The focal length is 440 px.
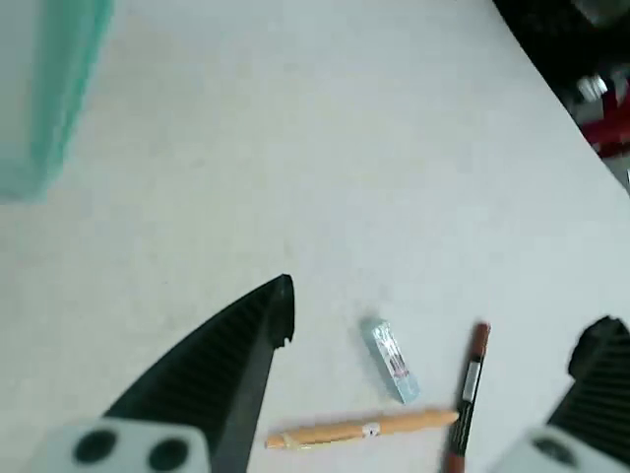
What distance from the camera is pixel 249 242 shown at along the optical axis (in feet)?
0.941

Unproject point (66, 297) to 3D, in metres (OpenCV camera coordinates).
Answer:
(-0.143, 0.033, 0.245)

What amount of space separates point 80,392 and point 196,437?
0.672ft

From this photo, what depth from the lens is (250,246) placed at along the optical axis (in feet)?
0.941

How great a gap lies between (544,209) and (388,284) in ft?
0.555

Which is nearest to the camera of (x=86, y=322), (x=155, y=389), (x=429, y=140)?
(x=155, y=389)

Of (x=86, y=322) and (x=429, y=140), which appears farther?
(x=429, y=140)

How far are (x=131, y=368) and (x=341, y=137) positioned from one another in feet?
0.657

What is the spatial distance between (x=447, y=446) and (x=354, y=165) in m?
0.220

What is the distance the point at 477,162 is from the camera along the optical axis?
0.363 m

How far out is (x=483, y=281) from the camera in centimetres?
35.7

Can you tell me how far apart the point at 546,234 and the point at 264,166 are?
255mm

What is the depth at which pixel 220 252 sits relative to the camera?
279 mm

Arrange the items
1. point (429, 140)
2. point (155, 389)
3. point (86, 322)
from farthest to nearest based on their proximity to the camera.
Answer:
point (429, 140)
point (86, 322)
point (155, 389)

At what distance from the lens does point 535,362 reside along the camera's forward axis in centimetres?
37.1

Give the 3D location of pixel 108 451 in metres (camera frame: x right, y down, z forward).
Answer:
(-0.035, 0.035, 0.073)

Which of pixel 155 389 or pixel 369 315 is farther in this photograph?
pixel 369 315

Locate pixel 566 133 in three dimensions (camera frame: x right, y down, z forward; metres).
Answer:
(0.219, -0.094, 0.406)

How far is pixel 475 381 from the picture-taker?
33.9 centimetres

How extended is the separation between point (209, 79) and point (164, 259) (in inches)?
4.61

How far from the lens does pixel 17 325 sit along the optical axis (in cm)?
23.6

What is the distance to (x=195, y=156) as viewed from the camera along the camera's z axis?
0.277 metres
